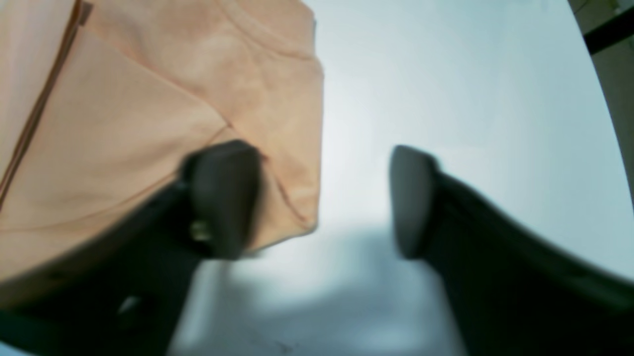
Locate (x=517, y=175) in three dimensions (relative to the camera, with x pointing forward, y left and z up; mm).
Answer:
(143, -106, 2)

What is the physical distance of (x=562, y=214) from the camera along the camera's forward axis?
0.142m

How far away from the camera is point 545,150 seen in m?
0.144

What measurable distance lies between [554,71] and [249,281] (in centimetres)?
19.7

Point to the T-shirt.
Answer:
[149,99]

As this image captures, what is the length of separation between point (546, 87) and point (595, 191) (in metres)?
0.061

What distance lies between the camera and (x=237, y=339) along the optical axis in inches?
5.15

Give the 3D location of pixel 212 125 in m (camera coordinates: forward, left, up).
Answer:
(0.119, 0.046, 0.023)

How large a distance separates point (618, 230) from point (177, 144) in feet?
0.740

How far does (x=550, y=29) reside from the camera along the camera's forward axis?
0.489 feet

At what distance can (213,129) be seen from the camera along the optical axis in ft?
0.391

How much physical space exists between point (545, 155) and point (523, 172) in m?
0.015

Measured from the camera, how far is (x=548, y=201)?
0.466ft

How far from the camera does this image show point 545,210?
142mm

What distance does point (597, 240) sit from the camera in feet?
0.459
